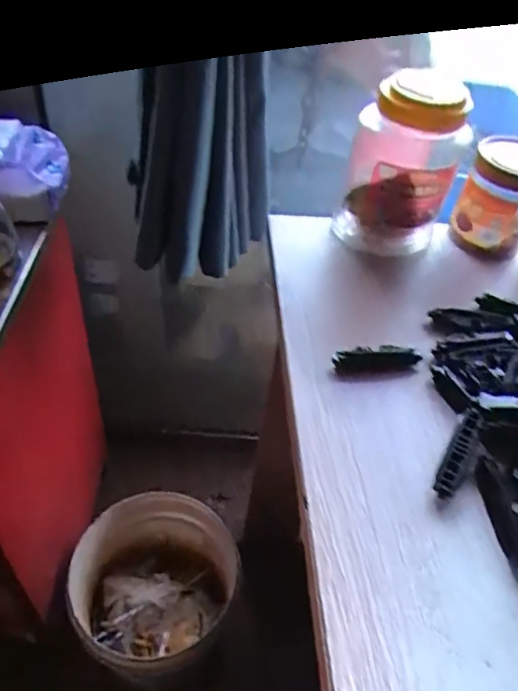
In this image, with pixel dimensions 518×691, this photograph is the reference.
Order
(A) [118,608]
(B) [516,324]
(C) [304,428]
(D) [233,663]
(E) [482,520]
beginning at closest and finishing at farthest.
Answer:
(E) [482,520], (C) [304,428], (B) [516,324], (A) [118,608], (D) [233,663]

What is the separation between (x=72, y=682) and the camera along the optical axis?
0.917m

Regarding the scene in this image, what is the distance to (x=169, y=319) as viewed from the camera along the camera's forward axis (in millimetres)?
1255

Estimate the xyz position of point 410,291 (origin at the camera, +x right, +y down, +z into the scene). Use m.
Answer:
(0.171, -0.061, 0.616)

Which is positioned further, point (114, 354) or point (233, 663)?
point (114, 354)

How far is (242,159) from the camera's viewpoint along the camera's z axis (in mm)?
719

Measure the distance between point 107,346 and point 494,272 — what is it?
2.655 feet

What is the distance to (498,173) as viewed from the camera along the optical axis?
573 millimetres

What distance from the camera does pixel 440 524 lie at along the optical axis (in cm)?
38.9

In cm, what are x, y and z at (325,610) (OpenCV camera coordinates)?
(4.1, 16.4, 33.9)

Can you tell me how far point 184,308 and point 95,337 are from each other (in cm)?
21.4

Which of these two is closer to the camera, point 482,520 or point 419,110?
point 482,520

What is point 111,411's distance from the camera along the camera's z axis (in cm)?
122.6

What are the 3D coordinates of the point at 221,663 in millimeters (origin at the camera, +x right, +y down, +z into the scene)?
(-69, 591, 1014)

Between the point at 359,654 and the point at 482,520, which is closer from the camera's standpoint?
the point at 359,654

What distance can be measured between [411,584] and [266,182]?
56.7 cm

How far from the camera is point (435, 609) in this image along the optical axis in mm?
346

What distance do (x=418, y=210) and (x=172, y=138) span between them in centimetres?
26.6

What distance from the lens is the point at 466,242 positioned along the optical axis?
623mm

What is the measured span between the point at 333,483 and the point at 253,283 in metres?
0.905

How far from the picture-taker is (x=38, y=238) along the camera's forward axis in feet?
2.212

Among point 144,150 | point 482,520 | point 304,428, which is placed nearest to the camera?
point 482,520

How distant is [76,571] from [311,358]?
581 mm
